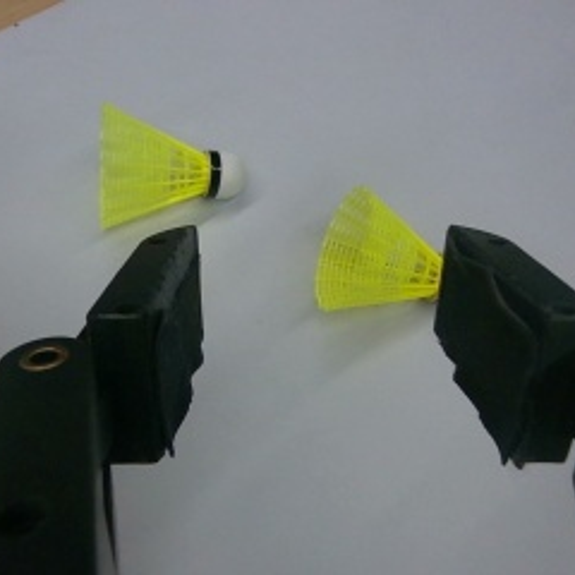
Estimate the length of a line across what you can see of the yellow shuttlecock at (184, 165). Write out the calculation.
Real span ≈ 7.4 cm
Endpoints: (101, 165), (240, 165)
Span in the image = 240 − 101 = 139 px
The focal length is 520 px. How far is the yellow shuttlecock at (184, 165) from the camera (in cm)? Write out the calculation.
Distance from the camera = focal length × real span ÷ span in the image = 520 × 7.4 ÷ 139 = 27.7 cm
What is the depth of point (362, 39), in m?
0.36
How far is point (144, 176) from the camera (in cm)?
26.0
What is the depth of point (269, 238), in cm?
29.6
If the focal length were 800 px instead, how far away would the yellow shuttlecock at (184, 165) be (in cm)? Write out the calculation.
Distance from the camera = focal length × real span ÷ span in the image = 800 × 7.4 ÷ 139 = 42.6 cm
